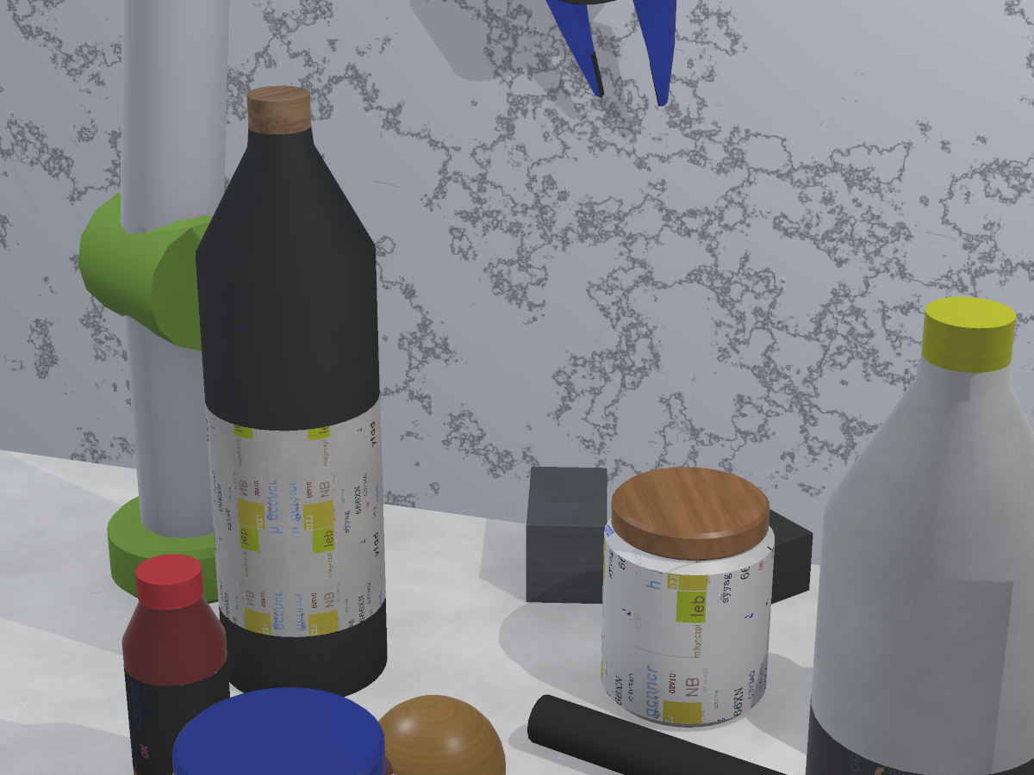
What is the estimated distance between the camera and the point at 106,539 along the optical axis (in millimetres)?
1174

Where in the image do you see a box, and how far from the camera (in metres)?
[565, 535], 1.085 metres

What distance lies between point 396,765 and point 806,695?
0.253 meters

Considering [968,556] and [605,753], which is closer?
[968,556]

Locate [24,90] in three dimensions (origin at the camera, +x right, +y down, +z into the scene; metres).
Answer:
(-0.361, -0.218, 1.428)

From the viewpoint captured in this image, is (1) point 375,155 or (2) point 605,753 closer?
(2) point 605,753

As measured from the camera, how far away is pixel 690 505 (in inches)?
38.18

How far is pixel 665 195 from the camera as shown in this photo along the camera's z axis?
1.311m

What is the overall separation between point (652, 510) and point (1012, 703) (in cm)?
31.7

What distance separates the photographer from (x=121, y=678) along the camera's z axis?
1028 mm

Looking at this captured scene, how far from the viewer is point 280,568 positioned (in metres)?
0.974

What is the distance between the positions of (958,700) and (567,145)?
2.357 ft

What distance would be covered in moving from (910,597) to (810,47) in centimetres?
66.0

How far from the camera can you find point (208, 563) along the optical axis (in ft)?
3.570

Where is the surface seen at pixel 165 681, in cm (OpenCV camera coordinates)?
(-16.1, 13.5, 88.9)

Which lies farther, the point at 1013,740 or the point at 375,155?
the point at 375,155

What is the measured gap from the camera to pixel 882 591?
65.9cm

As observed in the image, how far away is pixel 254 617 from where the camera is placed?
38.99 inches

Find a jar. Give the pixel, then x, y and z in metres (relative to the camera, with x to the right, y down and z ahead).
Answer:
(687, 596), at (0.083, 0.102, 0.949)
